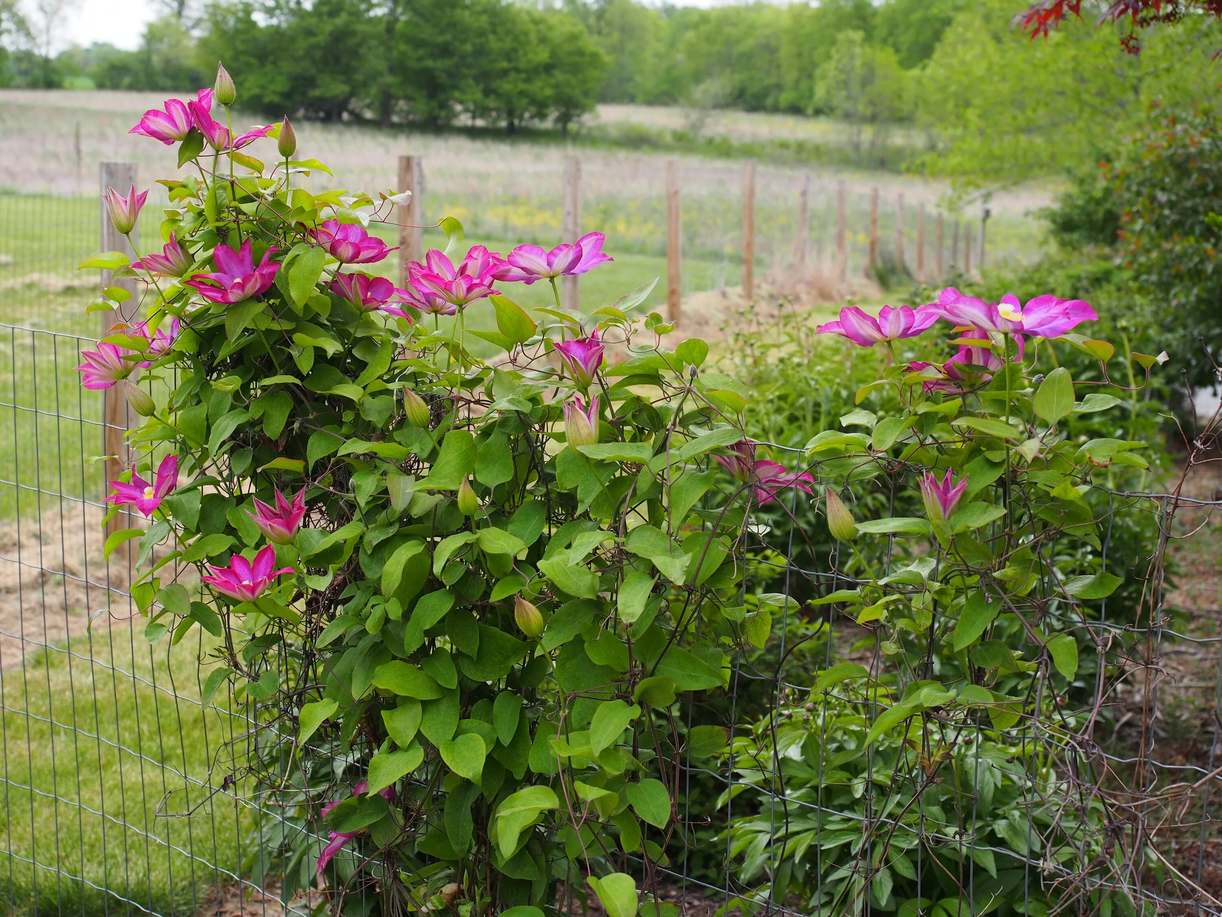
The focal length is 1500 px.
the magenta flower at column 1012, row 313 span (feet): 0.5
camera range to the magenta flower at column 1012, row 313 (feet): 4.4
